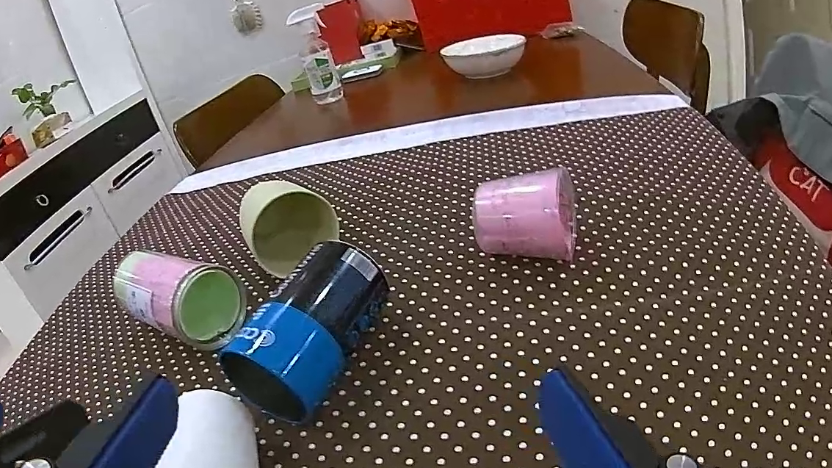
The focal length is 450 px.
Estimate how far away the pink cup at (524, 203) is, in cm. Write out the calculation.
Physical span ≈ 6.0 cm
Edges: (524, 174), (524, 257)
Apparent span = 257 - 174 = 83 px
Distance from the camera = focal length · physical span / apparent span = 450 · 6.0 / 83 = 32.5 cm
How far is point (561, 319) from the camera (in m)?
0.275
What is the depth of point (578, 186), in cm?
39.1
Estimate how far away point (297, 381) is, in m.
0.240
